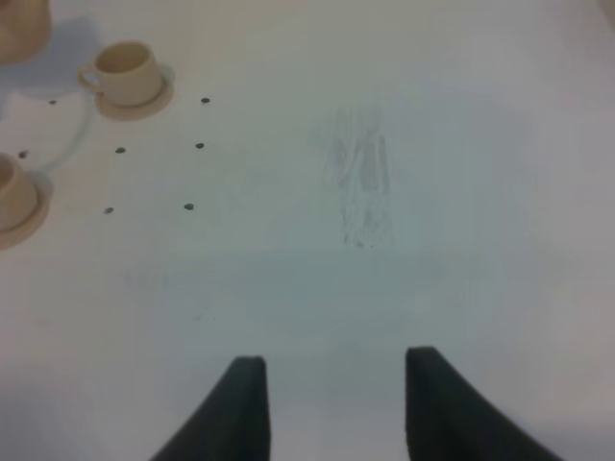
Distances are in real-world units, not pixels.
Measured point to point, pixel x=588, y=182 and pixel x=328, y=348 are 23 cm apart.
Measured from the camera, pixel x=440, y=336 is 35 cm away.
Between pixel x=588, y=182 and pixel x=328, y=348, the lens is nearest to pixel x=328, y=348.
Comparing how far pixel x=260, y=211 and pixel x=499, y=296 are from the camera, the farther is pixel x=260, y=211.
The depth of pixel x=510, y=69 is 51 cm.
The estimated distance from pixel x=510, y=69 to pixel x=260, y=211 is 26 cm.
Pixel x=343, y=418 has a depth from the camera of 33 cm.
